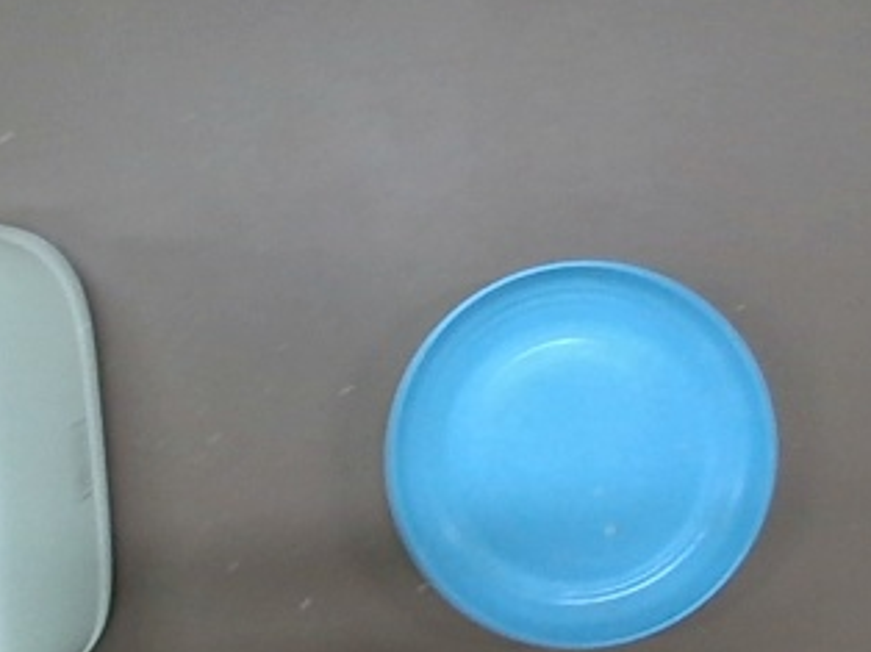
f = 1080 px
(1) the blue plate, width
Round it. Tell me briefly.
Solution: Approximately 8 inches.
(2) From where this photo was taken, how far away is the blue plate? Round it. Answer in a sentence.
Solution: I'd estimate 22 inches.
